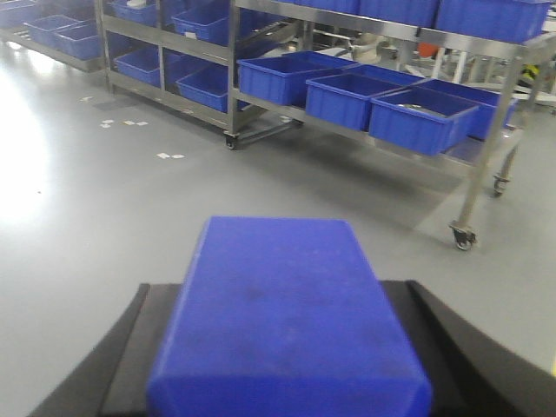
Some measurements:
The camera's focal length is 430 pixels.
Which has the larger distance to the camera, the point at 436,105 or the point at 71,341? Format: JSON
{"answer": "point at 436,105"}
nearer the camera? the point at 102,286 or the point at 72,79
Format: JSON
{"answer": "point at 102,286"}
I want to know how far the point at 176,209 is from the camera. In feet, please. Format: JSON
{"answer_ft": 6.4}
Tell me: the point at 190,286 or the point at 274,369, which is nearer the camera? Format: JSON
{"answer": "point at 274,369"}
